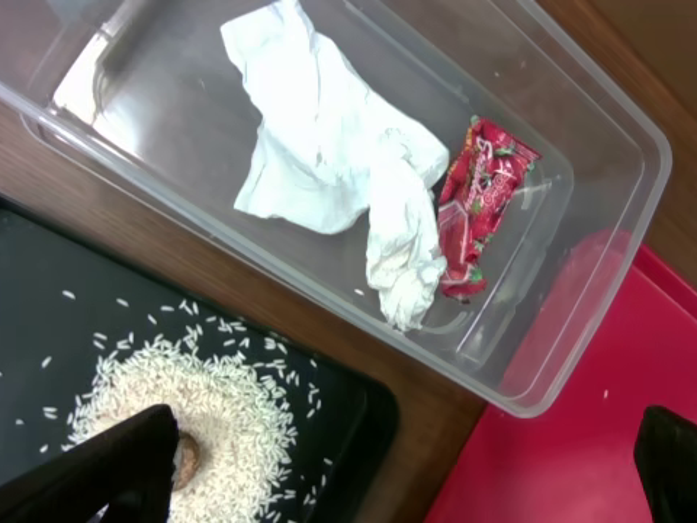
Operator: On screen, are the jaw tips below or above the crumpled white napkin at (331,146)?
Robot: The jaw tips appear below the crumpled white napkin at (331,146) in the shot.
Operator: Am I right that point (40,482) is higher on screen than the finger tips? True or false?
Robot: False.
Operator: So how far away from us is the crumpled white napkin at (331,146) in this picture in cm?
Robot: I'd estimate 28.1 cm.
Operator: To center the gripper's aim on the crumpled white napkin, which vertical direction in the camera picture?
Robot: Nudge it up.
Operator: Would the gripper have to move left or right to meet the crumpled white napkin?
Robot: Should be left.
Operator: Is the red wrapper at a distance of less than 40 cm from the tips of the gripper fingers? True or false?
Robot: True
